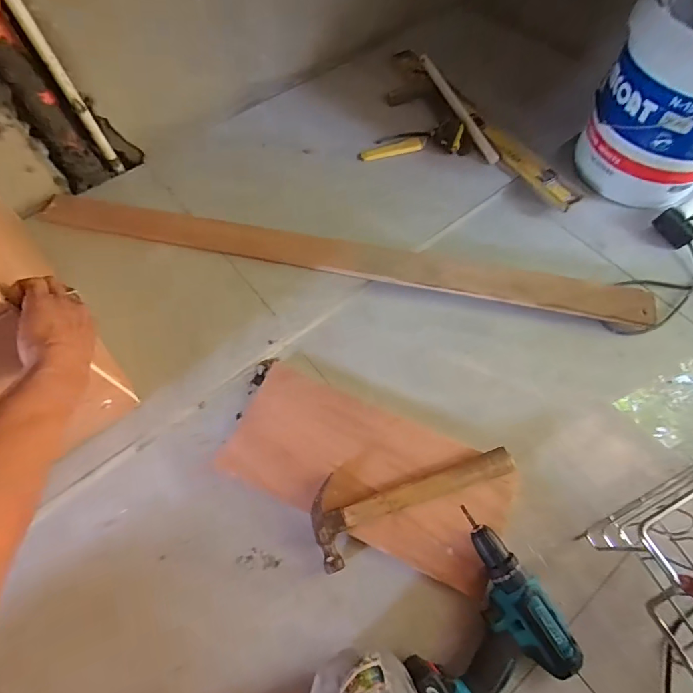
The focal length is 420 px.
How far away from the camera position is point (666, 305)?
775mm

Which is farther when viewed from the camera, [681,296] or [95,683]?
[681,296]

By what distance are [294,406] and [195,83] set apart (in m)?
0.723

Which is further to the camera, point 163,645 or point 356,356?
point 356,356

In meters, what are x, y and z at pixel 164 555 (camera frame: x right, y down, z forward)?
(-0.268, 0.309, 0.623)

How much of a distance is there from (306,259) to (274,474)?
39.2 cm

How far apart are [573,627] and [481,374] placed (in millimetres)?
395

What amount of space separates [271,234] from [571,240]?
0.614m

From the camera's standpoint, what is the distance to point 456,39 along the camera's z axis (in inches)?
42.35

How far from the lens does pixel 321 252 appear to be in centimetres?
80.1

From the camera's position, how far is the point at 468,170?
930mm

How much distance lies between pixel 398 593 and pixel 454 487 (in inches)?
6.59

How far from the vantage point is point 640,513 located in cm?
57.1

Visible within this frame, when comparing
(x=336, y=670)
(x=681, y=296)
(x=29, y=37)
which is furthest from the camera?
(x=681, y=296)

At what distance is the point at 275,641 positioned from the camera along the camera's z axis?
0.578 metres

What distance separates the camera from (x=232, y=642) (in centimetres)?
58.2

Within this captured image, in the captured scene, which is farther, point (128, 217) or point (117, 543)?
point (128, 217)

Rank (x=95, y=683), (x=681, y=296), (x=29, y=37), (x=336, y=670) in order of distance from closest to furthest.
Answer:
(x=336, y=670) < (x=95, y=683) < (x=29, y=37) < (x=681, y=296)

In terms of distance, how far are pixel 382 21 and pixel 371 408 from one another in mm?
1015

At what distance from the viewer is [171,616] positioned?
596 mm

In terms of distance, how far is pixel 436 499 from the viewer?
2.032 feet

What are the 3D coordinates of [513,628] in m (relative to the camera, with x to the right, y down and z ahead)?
(0.213, 0.359, 0.538)

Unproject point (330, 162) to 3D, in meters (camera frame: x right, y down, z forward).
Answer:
(-0.034, -0.398, 0.915)
